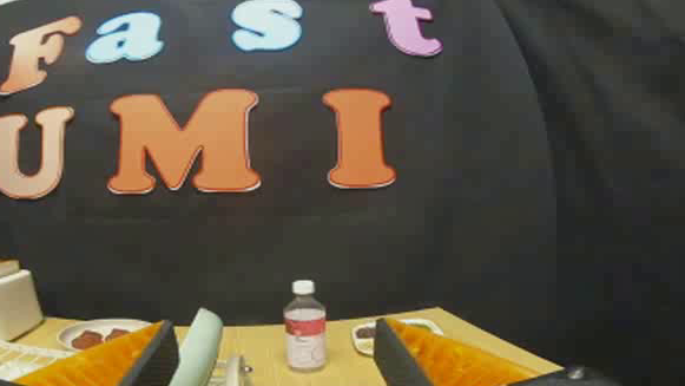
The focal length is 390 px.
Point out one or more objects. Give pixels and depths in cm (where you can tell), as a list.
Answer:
- pale green round plate [193, 367]
- small dish [366, 332]: 72.9 cm

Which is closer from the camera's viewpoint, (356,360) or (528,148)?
(356,360)

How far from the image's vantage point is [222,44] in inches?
31.29

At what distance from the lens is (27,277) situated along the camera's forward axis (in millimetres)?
601

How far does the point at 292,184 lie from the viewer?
80.3cm

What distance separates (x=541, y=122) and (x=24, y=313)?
138.0cm

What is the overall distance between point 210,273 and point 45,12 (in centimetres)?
91.0

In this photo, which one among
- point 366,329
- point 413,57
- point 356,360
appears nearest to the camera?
point 356,360

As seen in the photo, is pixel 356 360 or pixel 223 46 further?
pixel 223 46

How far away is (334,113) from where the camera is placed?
0.837 m

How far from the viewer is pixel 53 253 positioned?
668 mm

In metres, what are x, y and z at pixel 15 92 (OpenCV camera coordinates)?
(-0.785, -0.295, 0.668)

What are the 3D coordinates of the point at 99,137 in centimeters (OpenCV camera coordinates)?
(-52.3, -14.3, 71.5)

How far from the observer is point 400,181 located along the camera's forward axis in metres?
0.863

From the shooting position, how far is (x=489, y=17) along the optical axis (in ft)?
3.211

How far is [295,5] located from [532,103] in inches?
27.51

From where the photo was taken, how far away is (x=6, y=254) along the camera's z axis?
0.634m

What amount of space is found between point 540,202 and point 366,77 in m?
0.588
